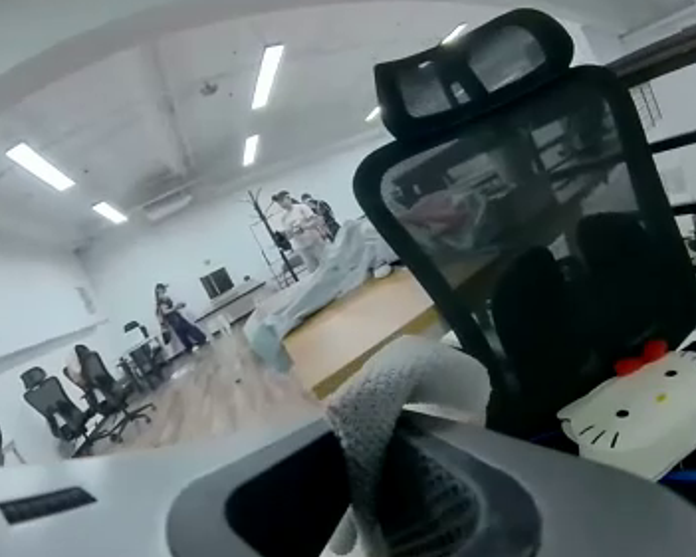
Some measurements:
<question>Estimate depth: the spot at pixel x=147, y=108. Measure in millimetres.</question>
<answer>It's roughly 2675 millimetres from the lens.</answer>
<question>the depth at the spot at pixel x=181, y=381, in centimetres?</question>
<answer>374.2 centimetres.</answer>
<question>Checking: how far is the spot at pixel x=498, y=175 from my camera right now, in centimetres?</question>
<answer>Around 41.4 centimetres.</answer>
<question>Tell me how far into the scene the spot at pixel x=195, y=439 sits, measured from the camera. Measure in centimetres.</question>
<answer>It's roughly 210.6 centimetres from the lens.</answer>
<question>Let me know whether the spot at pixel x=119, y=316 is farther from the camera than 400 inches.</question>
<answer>No.</answer>
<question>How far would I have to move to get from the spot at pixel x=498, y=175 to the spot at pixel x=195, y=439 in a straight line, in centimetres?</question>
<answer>Approximately 264.1 centimetres.</answer>
